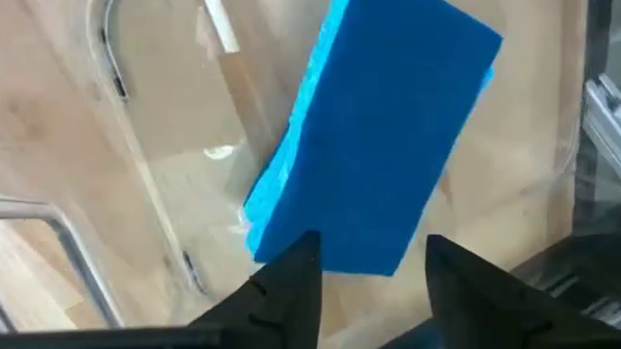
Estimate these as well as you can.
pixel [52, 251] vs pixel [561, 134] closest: pixel [52, 251]
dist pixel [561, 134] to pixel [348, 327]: 17.4 cm
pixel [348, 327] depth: 22.2 cm
